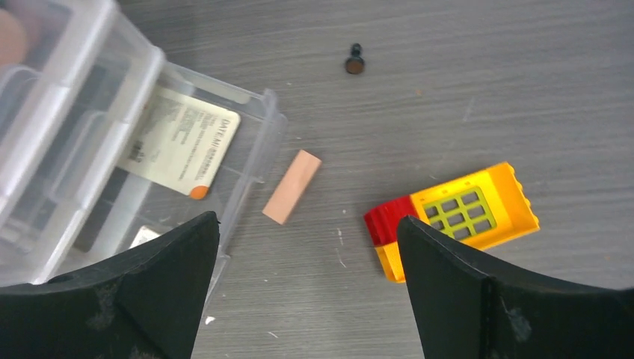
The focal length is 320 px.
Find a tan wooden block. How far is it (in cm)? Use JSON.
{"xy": [293, 186], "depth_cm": 32.0}
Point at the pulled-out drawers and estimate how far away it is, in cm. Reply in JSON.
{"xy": [232, 175], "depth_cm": 33.9}
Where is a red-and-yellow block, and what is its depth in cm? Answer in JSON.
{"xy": [451, 217], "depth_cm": 31.1}
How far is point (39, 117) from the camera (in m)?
0.22
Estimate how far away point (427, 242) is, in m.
0.11
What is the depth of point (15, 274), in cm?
24.6
